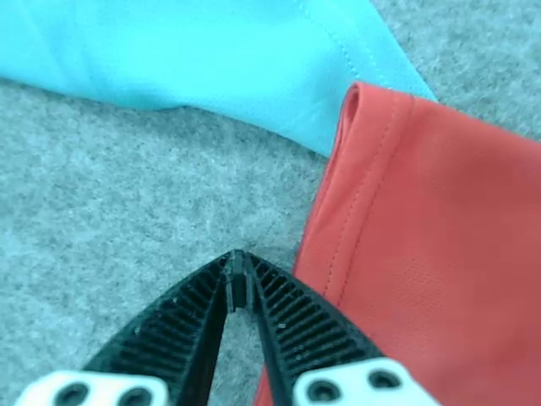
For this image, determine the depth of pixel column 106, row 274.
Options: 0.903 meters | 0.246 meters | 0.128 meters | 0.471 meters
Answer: 0.128 meters
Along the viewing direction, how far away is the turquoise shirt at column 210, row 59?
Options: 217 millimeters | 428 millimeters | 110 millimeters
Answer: 110 millimeters
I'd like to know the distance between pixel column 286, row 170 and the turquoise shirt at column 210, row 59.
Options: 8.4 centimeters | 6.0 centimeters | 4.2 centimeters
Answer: 4.2 centimeters
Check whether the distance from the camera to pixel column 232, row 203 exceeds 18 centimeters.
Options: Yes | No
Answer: No
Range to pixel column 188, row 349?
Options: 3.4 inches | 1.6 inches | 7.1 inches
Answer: 3.4 inches
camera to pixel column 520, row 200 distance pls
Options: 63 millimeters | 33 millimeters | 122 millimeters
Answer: 122 millimeters
